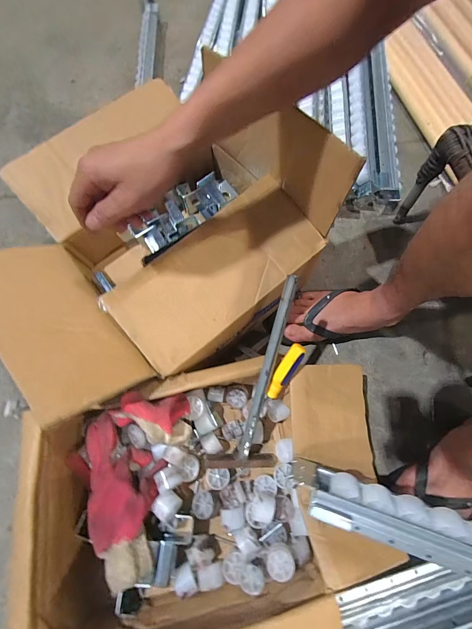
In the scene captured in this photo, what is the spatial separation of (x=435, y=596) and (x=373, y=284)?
19.43 inches

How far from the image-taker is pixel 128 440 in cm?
45.1

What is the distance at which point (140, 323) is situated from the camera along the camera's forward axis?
1.282ft

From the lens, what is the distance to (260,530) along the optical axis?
0.410 meters

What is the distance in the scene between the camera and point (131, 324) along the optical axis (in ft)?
1.278

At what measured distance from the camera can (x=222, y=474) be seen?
435 mm

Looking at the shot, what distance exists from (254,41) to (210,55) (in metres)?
0.161

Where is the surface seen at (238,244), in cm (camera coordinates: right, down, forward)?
(0.6, -10.1, 43.0)

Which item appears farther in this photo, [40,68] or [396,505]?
[40,68]

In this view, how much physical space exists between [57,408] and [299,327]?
1.227ft

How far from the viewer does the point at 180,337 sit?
0.395 metres

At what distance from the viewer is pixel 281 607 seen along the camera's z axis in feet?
1.052

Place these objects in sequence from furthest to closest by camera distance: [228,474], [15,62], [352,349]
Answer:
[15,62] → [352,349] → [228,474]

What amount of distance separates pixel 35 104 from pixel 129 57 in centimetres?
38.8

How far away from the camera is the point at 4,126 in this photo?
801 millimetres

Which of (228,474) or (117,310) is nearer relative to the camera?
(117,310)

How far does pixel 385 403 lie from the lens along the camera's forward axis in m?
0.506

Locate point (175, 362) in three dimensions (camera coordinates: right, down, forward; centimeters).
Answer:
(-7.9, 6.5, 39.0)

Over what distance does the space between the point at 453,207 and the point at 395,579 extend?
0.462 m

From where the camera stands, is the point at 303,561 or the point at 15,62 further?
the point at 15,62

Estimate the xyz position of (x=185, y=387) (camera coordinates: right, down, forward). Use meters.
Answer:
(-0.066, 0.100, 0.392)

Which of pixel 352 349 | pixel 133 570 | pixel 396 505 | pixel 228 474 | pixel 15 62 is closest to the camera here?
pixel 396 505

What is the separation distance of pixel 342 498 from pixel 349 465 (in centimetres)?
9.6
